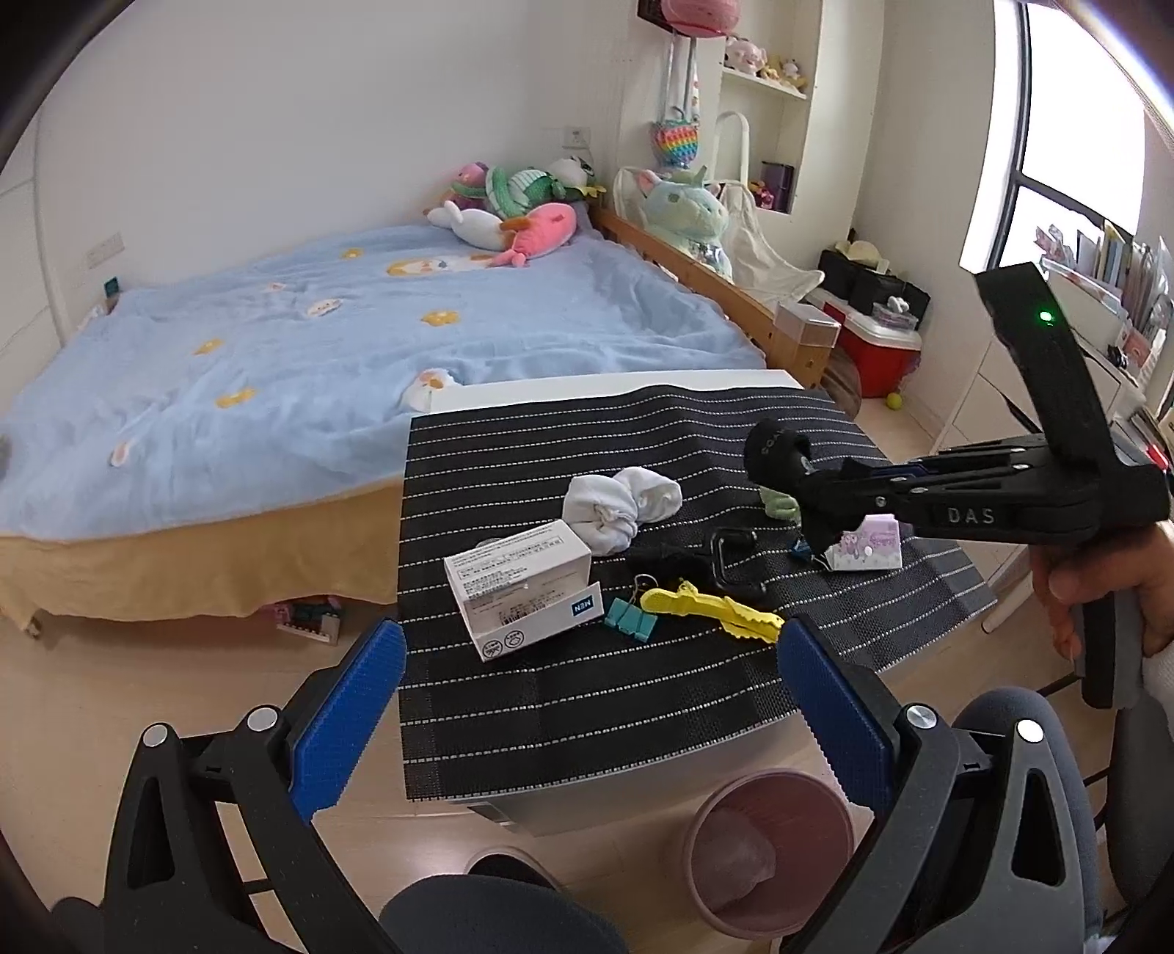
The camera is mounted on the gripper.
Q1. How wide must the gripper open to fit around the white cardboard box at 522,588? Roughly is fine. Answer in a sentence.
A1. The true width of the white cardboard box at 522,588 is 7 cm.

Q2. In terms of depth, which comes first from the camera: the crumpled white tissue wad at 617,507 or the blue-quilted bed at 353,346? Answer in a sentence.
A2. Between the crumpled white tissue wad at 617,507 and the blue-quilted bed at 353,346, the one closer to the camera is the crumpled white tissue wad.

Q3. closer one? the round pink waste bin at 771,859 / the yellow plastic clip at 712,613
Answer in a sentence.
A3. Of the round pink waste bin at 771,859 and the yellow plastic clip at 712,613, the shallower in depth is the yellow plastic clip.

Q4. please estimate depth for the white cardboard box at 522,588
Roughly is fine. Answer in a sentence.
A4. The camera sees the white cardboard box at 522,588 at a depth of 20 cm.

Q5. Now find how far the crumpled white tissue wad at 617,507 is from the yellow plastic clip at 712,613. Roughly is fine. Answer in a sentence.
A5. The actual distance between the yellow plastic clip at 712,613 and the crumpled white tissue wad at 617,507 is close to 8 cm.

